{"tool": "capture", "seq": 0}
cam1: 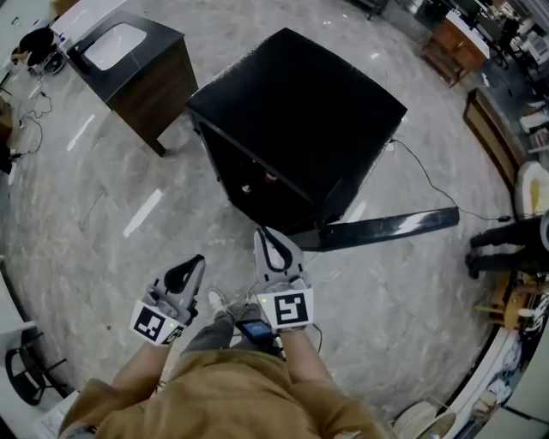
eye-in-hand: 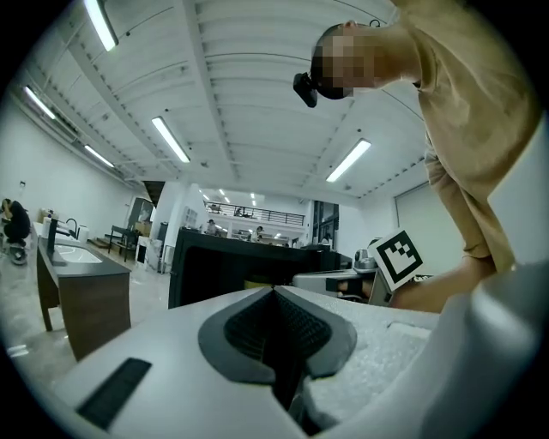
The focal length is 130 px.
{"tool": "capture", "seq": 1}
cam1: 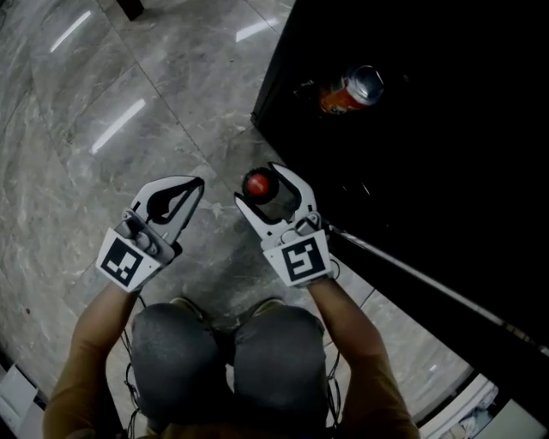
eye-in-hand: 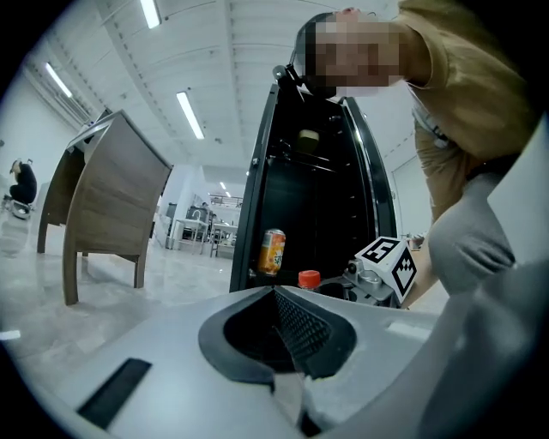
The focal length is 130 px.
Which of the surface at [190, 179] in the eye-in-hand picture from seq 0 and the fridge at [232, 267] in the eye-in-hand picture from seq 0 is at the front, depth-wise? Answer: The fridge at [232, 267] in the eye-in-hand picture from seq 0
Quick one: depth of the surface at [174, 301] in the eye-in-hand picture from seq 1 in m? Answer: About 0.52 m
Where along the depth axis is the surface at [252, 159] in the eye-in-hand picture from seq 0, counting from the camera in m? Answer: About 2.77 m
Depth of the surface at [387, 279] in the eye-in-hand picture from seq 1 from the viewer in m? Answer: About 0.13 m
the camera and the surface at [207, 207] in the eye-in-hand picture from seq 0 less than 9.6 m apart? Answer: Yes
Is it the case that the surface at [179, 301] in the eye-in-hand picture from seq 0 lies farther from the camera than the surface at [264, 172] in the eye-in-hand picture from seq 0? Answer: No
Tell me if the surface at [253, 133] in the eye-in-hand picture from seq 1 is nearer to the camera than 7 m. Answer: Yes
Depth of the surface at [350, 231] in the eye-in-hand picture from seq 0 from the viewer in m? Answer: About 4.12 m
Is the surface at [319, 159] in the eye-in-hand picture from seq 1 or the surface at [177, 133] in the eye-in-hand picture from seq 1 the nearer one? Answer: The surface at [319, 159] in the eye-in-hand picture from seq 1
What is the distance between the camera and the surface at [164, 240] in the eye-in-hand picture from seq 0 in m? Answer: About 3.27 m
